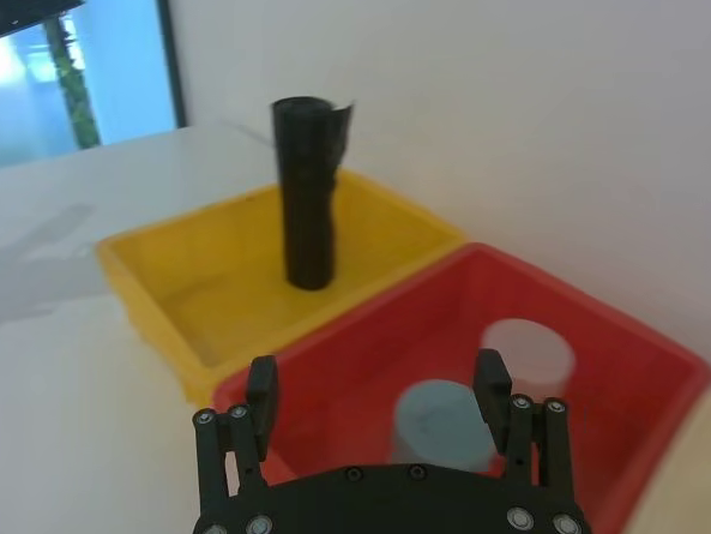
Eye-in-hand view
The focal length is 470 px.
Q: What is the distance between the camera and the spot at (544, 303) in meters? Answer in a sentence.
A: Along the camera's viewing axis, the spot at (544, 303) is 0.357 m out.
Q: Quick one: the spot at (669, 527) or the spot at (443, 298), which is farther out from the camera? Answer in a sentence.
A: Given the spot at (443, 298) and the spot at (669, 527), the farther one from the lens is the spot at (443, 298).
Q: Please report the distance between the lens and the spot at (403, 381). Report lengths in meters. Answer in a sentence.
A: The distance between the lens and the spot at (403, 381) is 0.363 m.
